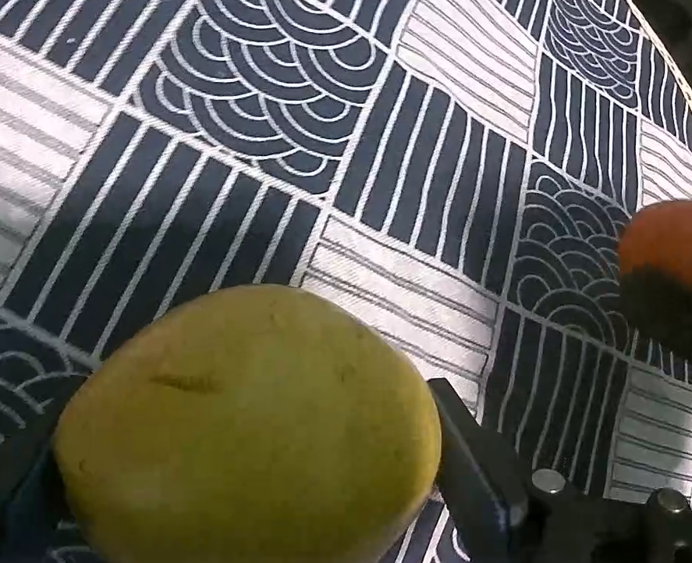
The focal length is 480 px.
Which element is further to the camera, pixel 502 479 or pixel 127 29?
pixel 127 29

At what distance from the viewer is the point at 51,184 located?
11.8 centimetres

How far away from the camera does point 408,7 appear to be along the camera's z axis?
7.03 inches

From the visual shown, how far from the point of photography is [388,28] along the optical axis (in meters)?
0.17

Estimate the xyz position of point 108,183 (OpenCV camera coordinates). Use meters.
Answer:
(-0.069, -0.029, 0.126)

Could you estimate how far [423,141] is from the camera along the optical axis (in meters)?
0.17

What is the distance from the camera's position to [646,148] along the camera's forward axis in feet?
0.73

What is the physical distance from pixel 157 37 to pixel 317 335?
0.11 metres

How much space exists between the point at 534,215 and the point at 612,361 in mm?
70

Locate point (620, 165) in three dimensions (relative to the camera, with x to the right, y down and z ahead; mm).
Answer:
(146, -56, 215)

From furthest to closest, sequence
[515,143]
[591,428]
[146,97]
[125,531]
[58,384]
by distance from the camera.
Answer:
[515,143], [591,428], [146,97], [58,384], [125,531]

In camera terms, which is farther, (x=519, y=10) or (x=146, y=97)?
(x=519, y=10)

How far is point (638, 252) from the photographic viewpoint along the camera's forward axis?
0.13 metres

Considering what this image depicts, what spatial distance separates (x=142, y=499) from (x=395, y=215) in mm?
121

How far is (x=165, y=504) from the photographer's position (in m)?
0.07

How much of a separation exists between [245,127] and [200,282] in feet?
0.17

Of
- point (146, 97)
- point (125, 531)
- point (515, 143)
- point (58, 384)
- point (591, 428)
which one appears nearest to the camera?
point (125, 531)

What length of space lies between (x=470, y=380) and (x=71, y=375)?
12.3cm

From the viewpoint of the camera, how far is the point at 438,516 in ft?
0.45

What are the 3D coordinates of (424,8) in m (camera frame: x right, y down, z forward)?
(0.039, -0.116, 0.183)

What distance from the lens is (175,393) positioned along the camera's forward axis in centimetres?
7.2

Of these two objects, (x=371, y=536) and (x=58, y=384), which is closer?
(x=371, y=536)

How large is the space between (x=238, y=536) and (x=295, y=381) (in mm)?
28
